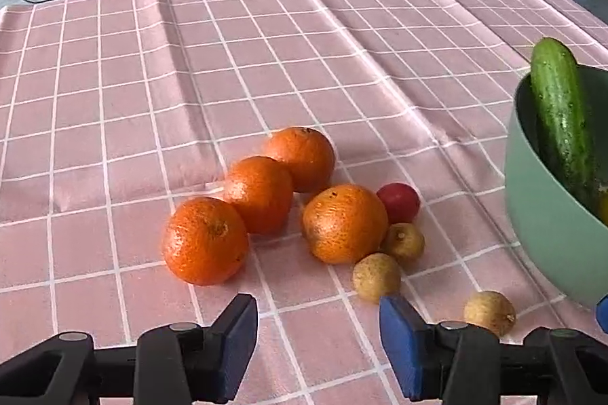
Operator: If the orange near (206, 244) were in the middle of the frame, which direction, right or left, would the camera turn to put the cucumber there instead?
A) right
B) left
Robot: A) right
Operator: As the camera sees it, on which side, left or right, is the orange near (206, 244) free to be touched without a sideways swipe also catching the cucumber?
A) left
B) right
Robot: A) left
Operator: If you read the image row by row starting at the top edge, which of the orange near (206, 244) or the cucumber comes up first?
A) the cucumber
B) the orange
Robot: A) the cucumber
